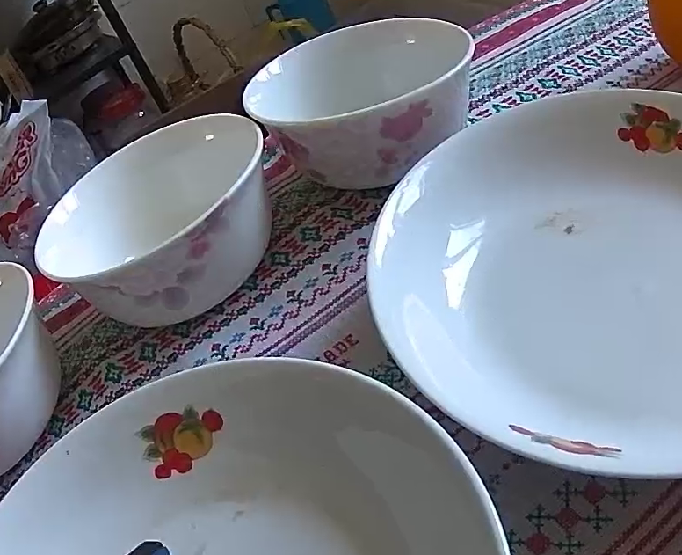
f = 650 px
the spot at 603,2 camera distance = 40.2 centimeters
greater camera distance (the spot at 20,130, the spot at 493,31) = the spot at 20,130
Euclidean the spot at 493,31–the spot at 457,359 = 28.7 centimeters
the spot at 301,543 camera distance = 15.3 centimeters
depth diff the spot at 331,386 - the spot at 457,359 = -3.6 centimeters
